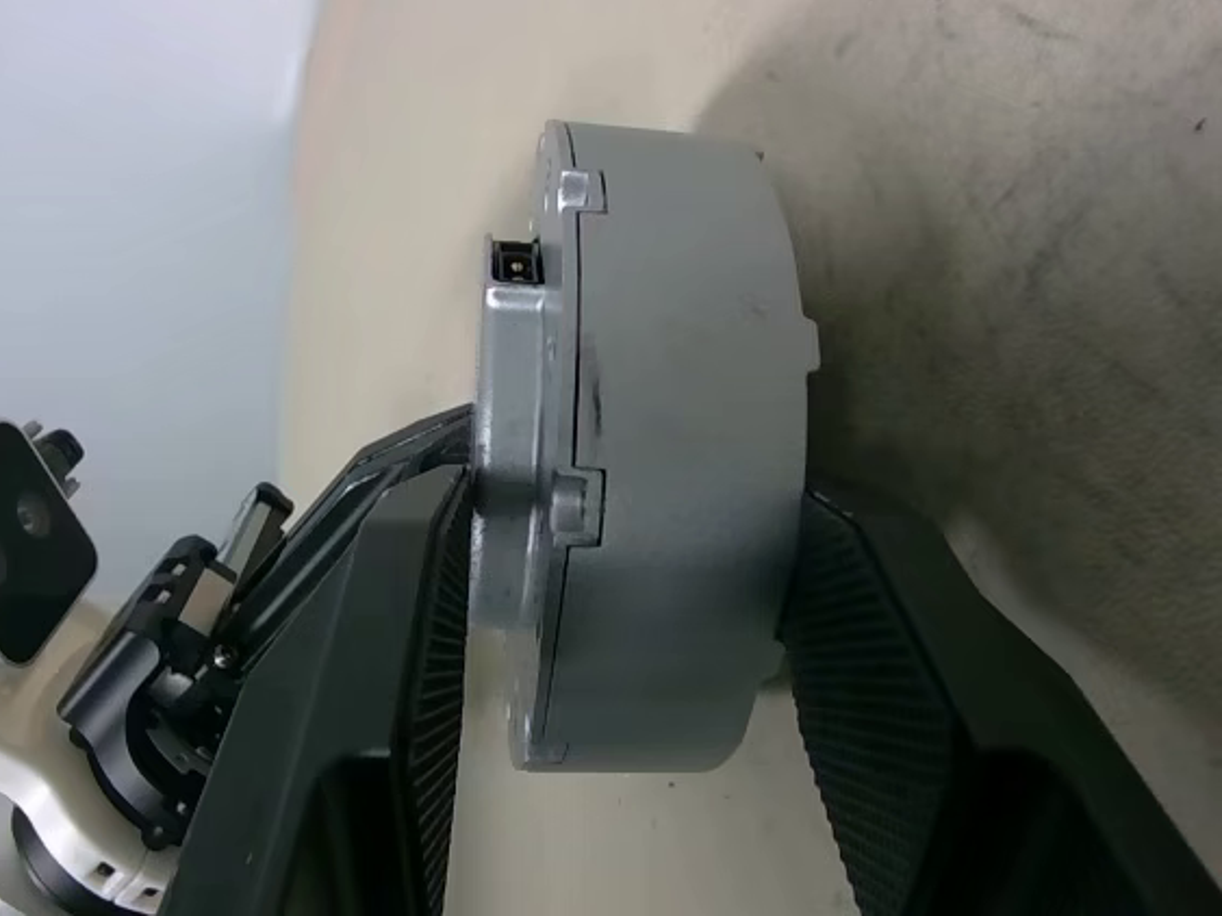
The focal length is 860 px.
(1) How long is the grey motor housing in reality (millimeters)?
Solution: 75
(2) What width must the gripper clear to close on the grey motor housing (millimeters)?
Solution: 34
